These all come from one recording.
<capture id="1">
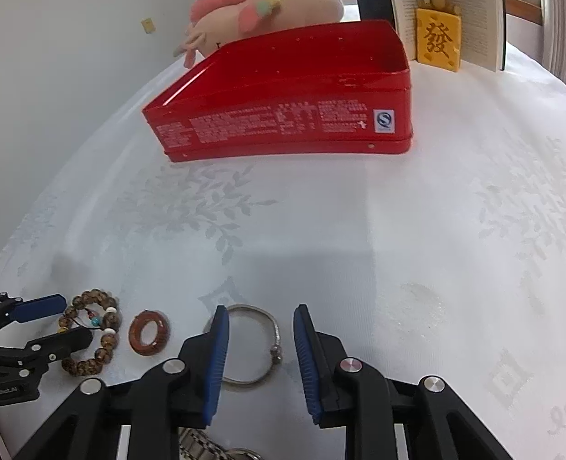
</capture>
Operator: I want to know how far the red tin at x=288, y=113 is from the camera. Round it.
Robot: Around 20 centimetres.
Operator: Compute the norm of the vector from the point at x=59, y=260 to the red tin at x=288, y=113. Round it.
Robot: Around 28 centimetres.
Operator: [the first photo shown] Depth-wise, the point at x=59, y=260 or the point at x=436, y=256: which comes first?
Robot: The point at x=436, y=256.
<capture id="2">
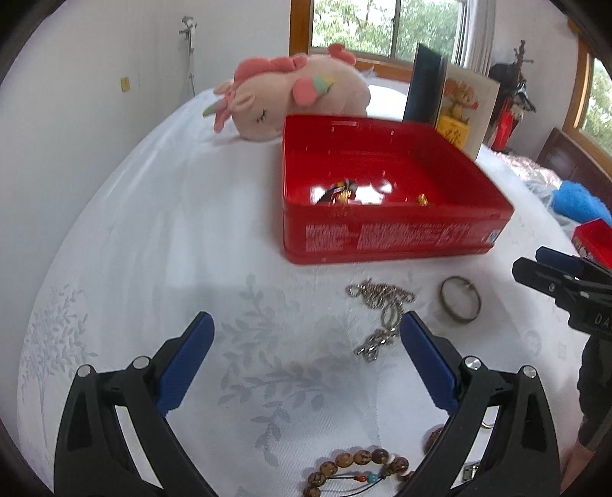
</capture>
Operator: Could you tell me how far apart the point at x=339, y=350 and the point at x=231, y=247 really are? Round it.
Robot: Around 14 centimetres.
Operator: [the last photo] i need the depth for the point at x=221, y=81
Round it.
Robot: Around 128 centimetres.
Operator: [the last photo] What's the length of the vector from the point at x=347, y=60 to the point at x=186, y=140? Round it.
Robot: Around 38 centimetres.
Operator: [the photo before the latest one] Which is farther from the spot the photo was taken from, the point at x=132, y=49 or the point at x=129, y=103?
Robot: The point at x=132, y=49.
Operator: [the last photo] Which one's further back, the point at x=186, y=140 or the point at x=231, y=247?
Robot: The point at x=186, y=140.
